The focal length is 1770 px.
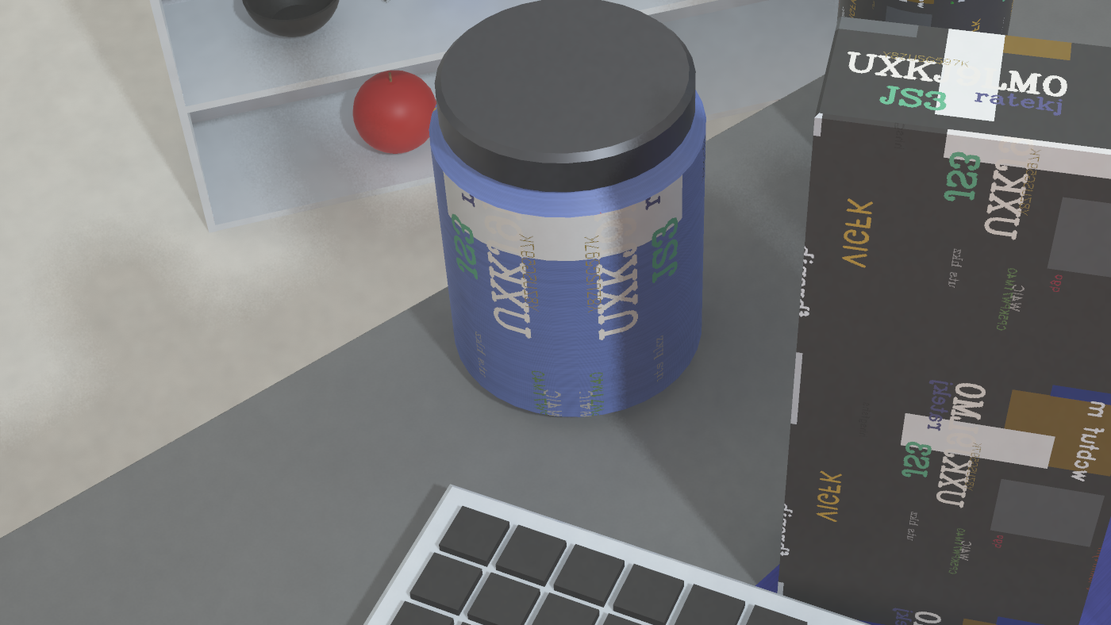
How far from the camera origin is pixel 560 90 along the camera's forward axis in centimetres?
52.5

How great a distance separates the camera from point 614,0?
5.501 ft

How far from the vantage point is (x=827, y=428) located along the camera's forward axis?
46.9 centimetres

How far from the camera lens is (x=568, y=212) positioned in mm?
516

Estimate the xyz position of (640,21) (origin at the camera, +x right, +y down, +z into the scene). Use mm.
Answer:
(26, -90, 547)

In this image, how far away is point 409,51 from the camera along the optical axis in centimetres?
163.5

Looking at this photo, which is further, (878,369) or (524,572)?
(524,572)

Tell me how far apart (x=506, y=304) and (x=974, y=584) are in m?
0.163

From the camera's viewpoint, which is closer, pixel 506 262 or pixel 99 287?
pixel 506 262

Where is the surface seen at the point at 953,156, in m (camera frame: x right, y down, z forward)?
(0.089, -0.035, 0.393)

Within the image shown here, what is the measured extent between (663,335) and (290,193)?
3.945 feet

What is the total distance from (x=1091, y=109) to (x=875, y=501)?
0.138 m

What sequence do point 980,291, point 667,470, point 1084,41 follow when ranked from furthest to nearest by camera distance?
point 1084,41 > point 667,470 > point 980,291

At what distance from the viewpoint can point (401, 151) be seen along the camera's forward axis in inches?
68.33

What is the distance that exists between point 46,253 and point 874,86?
140.9cm

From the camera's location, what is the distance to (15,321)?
1.631 m

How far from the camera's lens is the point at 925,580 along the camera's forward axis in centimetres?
50.5
